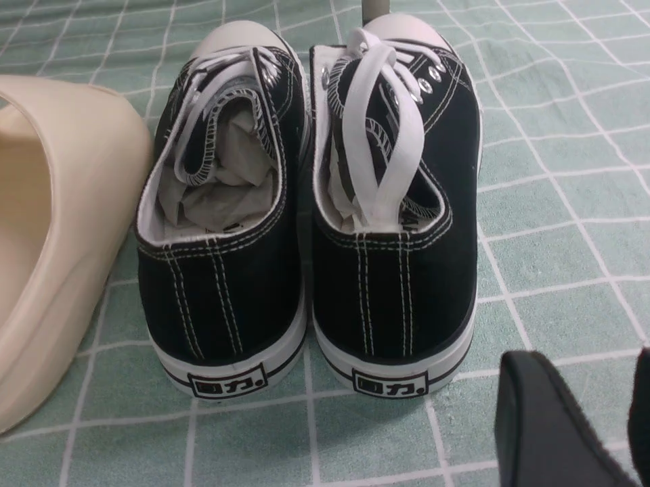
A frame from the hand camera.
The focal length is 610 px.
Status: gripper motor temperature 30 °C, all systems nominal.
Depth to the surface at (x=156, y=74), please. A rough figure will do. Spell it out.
forty-seven centimetres
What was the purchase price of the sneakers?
The purchase price of the sneakers cannot be determined from the photo.
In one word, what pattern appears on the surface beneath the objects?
Grid
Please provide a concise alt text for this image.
A pair of black and white sneakers rests beside a cream-coloured object on a green and white checked cloth.
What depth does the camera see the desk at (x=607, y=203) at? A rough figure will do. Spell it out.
thirty-two centimetres
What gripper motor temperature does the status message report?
The status message reports a gripper motor temperature of 30 °C.
